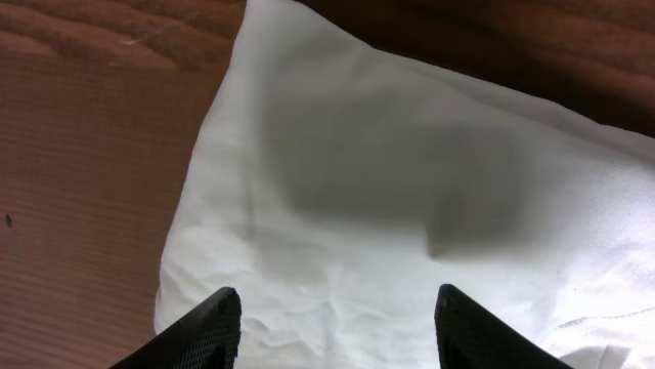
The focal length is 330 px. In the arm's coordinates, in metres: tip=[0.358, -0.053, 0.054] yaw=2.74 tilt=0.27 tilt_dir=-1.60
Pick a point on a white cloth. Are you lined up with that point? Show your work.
White cloth: at (392, 178)
Spot straight below the gripper: (338, 243)
Gap right in the picture ≈ 0.021 m
Gap up in the picture ≈ 0.027 m
Picture right, in the arm's axes = (cos(yaw), sin(yaw)) = (cos(2.74), sin(2.74)) = (-0.920, 0.391)
Picture up, in the arm's axes = (-sin(yaw), cos(yaw)) = (-0.391, -0.920)
Move = gap right × picture right + gap up × picture up = 0.021 × (-0.920, 0.391) + 0.027 × (-0.391, -0.920) = (-0.030, -0.017) m
Target = tip + move = (0.358, -0.053) + (-0.030, -0.017) = (0.328, -0.070) m
Length of the move = √((-0.030)² + (-0.017)²) = 0.034 m
Lined up (within 0.02 m)? 0.034 ≥ 0.02, so no
